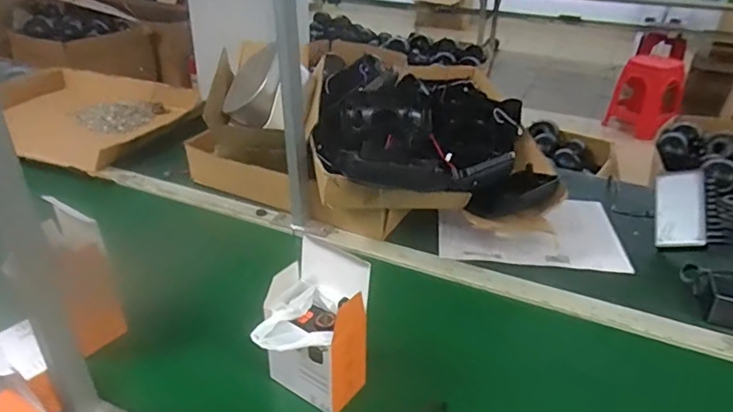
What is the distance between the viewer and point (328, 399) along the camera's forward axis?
0.59 m

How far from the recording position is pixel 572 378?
0.57 m

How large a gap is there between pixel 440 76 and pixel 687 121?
1265 millimetres

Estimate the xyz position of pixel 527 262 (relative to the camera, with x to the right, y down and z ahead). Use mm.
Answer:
(246, 86, 843)

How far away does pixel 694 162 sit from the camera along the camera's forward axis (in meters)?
1.70

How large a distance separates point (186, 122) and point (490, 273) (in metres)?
0.74

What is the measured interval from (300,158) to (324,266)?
28.9cm

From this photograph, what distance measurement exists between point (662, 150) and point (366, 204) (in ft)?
4.54

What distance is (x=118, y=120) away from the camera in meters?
1.23

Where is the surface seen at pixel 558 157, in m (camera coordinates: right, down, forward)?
(0.696, -0.176, 1.997)

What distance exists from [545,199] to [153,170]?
80.2 cm

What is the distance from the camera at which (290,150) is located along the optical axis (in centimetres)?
83.7

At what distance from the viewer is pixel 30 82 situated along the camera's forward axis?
1.34 metres

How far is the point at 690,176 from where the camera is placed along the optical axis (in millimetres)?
861

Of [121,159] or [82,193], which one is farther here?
[121,159]

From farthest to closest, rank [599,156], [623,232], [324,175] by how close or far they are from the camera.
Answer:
[599,156], [623,232], [324,175]

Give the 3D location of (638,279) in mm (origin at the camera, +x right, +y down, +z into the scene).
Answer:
(397, 108, 802)

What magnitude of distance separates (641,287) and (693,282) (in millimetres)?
72

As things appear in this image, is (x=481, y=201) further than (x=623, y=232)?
No

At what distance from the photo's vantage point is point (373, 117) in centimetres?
93.5

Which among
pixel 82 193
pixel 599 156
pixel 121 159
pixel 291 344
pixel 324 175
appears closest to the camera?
pixel 291 344

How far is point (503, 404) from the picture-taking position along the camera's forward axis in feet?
1.95

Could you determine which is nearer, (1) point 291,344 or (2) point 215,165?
(1) point 291,344
